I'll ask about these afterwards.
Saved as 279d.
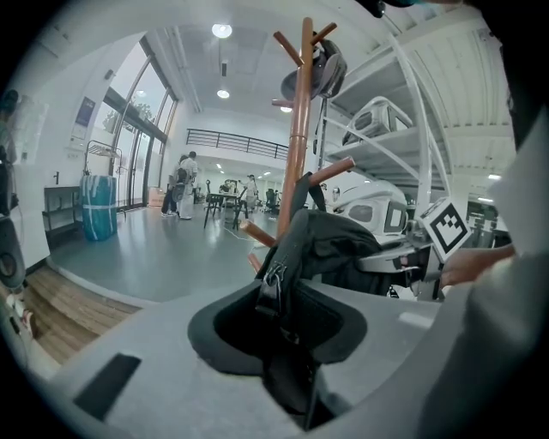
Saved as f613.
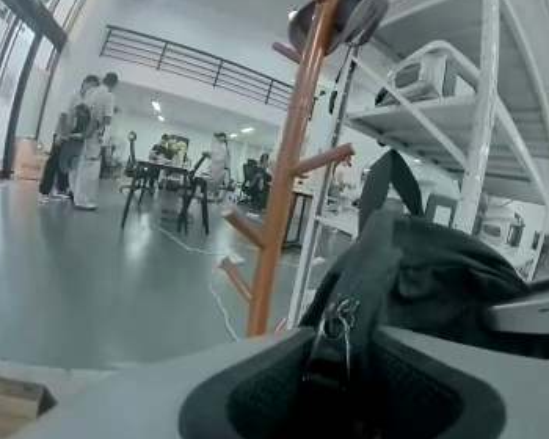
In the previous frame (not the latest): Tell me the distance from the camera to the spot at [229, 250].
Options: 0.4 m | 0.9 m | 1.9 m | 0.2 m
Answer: 1.9 m
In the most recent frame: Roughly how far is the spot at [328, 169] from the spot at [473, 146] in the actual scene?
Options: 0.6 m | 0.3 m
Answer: 0.6 m
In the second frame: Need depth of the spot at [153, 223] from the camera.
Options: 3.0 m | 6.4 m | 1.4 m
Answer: 3.0 m
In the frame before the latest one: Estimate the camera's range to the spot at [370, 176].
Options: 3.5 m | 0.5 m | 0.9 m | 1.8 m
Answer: 0.9 m
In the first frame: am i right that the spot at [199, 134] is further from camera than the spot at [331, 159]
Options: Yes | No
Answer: Yes
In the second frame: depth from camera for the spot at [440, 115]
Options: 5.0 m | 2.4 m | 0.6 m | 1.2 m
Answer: 0.6 m
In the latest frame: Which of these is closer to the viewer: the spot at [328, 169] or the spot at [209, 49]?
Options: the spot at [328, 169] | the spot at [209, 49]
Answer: the spot at [328, 169]
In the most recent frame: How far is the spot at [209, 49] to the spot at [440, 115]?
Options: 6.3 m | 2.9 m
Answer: 6.3 m
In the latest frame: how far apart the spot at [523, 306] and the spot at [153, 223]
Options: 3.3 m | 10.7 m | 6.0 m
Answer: 3.3 m
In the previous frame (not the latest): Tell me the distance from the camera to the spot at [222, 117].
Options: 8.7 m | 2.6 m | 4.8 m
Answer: 4.8 m
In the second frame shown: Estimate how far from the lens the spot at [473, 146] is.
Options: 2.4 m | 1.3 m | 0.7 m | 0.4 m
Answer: 0.4 m
